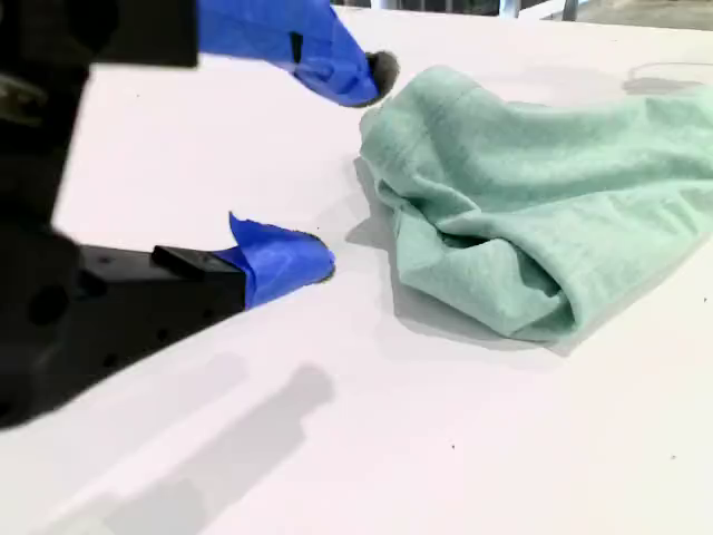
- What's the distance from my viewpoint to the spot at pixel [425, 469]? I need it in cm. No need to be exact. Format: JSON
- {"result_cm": 12}
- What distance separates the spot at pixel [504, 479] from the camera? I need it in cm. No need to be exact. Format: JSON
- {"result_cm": 12}
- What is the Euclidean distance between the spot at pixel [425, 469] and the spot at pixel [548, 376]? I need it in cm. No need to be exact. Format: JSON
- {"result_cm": 5}
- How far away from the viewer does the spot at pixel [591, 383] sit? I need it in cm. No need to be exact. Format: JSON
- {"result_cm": 14}
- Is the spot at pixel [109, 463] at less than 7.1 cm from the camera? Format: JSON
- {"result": false}
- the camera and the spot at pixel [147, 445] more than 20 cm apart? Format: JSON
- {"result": false}
